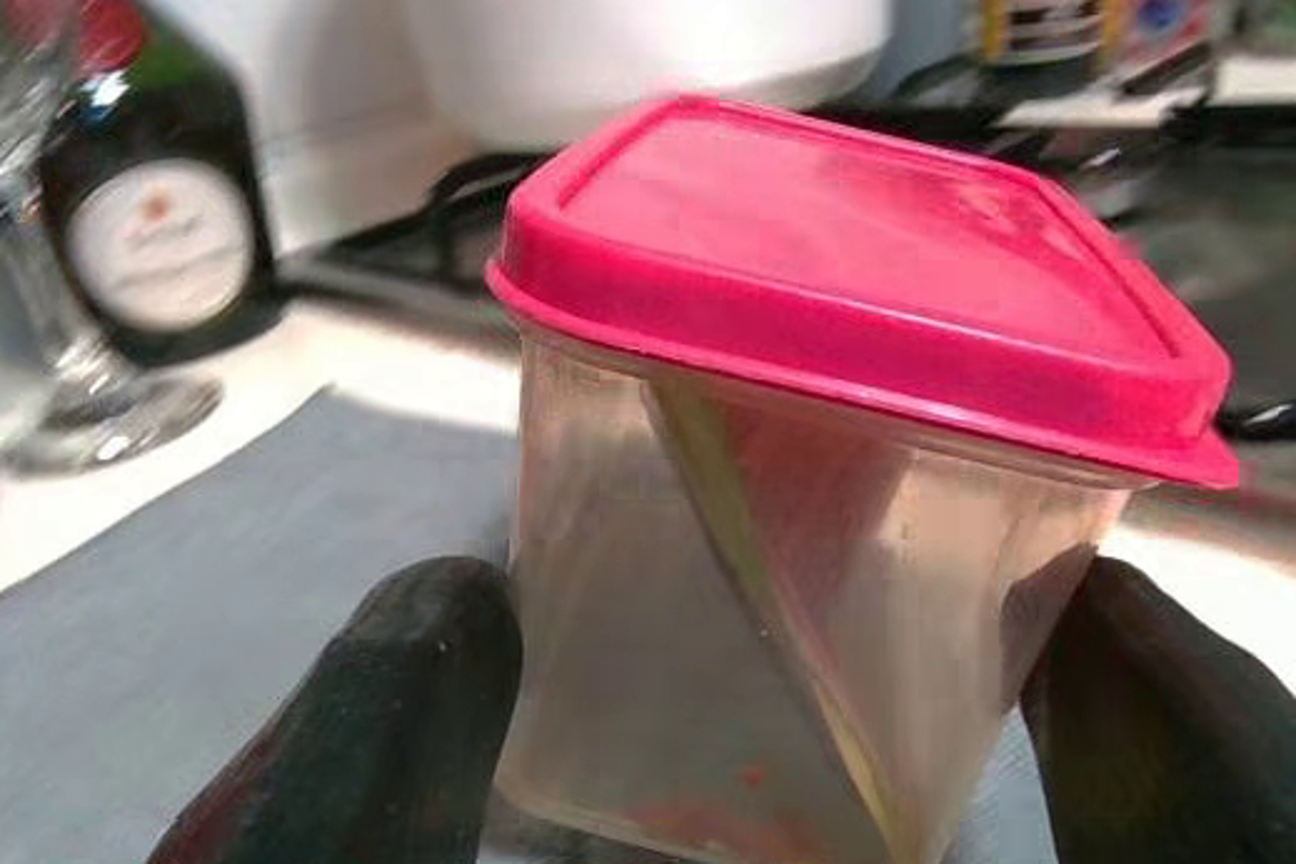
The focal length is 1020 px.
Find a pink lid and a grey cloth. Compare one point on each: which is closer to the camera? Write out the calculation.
Pink lid: at (892, 275), depth ≈ 8.5 cm
Grey cloth: at (61, 717), depth ≈ 18.3 cm
Comparison: 8.5 < 18.3
Answer: pink lid
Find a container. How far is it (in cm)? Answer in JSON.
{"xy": [855, 388], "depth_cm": 7.9}
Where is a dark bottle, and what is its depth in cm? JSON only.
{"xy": [148, 176], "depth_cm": 32.2}
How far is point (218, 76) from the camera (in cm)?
34.7
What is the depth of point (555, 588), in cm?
10.1
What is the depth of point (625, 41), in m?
0.322
